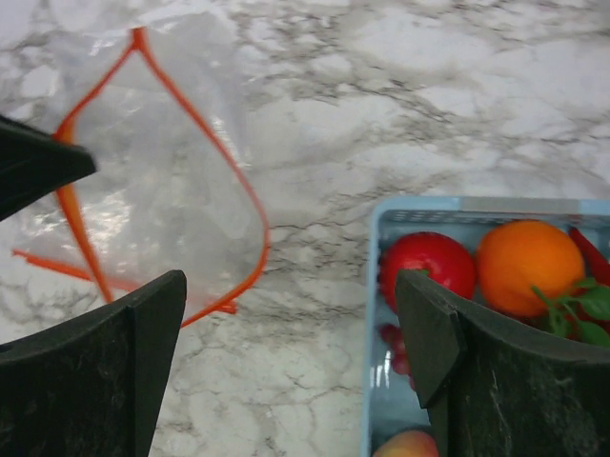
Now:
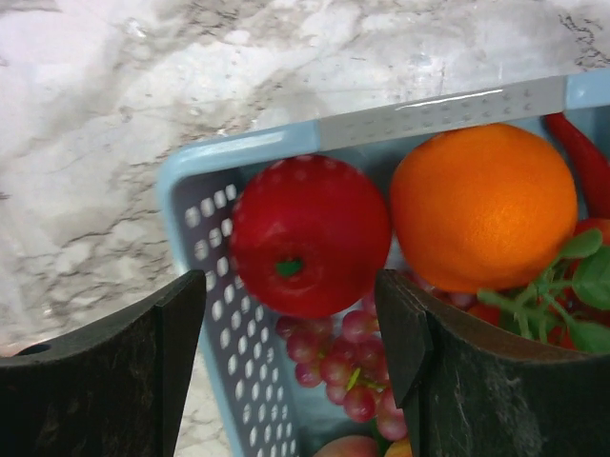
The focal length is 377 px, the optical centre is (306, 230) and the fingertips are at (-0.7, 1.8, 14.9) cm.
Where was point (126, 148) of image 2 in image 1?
[341, 183]
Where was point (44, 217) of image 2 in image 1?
[269, 206]
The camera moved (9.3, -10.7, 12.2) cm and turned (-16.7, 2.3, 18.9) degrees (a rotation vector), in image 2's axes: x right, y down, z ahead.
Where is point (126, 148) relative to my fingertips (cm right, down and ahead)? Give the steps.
Match in image 1: (341, 183)
Lens distortion: small
With the camera's turn undone = (341, 183) rotated by (16.7, -2.3, -18.9) degrees = (291, 59)
Parallax in x = 291 - 126 = 165 px
Pixels from centre = 291 - 306 = -15 px
Depth = (focal length * move right - pixels from centre * move ahead) / parallax = (377 * 9.3 - (-15) * 12.2) / 165 = (3506.1 - (-183)) / 165 = 3689.1 / 165 = 22.4 cm
Right of the camera = (x - centre x) * depth / focal length = (126 - 306) * 22.4 / 377 = -10.7 cm
Down from the camera = (y - centre y) * depth / focal length = (148 - 230) * 22.4 / 377 = -4.9 cm
From the fingertips = (right, down, depth) - fingertips = (-10.7, -4.9, 22.4) - (-0.7, 1.8, 14.9) = (-10.0, -6.7, 7.5) cm
If I closed now, would that point be between the fingertips? no
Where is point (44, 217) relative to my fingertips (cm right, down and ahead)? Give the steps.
Match in image 1: (269, 206)
Lens distortion: small
With the camera's turn undone = (269, 206) rotated by (16.7, -2.3, -18.9) degrees = (226, 109)
Parallax in x = 226 - 44 = 182 px
Pixels from centre = 226 - 306 = -80 px
Depth = (focal length * move right - pixels from centre * move ahead) / parallax = (377 * 9.3 - (-80) * 12.2) / 182 = (3506.1 - (-976)) / 182 = 4482.1 / 182 = 24.6 cm
Right of the camera ≈ -17.4 cm
Down from the camera ≈ -0.8 cm
From the fingertips = (right, down, depth) - fingertips = (-17.4, -0.8, 24.6) - (-0.7, 1.8, 14.9) = (-16.7, -2.6, 9.7) cm
If I closed now, would that point be between the fingertips? no
